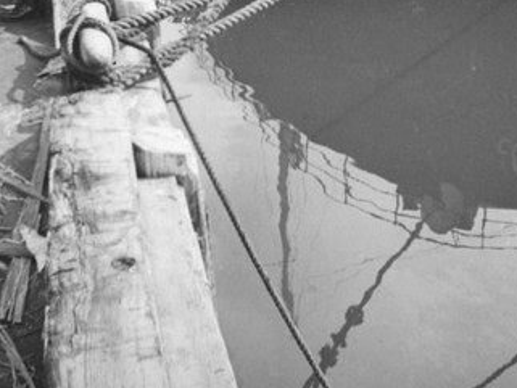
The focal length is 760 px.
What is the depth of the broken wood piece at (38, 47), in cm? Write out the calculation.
Edges: (16, 40), (58, 56)
True size ≈ 32.1 cm
Size in the image = √((58 - 16)² + (56 - 40)²) = 45 px
Distance from the camera = focal length · true size / size in the image = 760 · 32.1 / 45 = 542.1 cm
